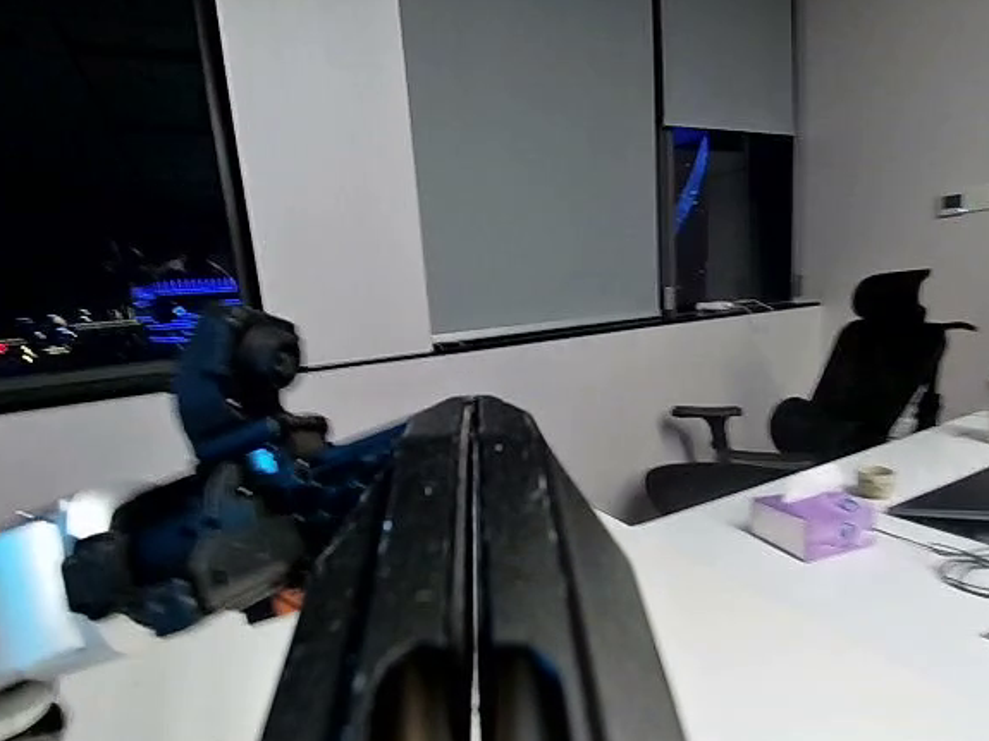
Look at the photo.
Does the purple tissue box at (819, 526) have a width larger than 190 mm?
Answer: no
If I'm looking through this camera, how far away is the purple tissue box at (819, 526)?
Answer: Somewhere near 66.3 cm.
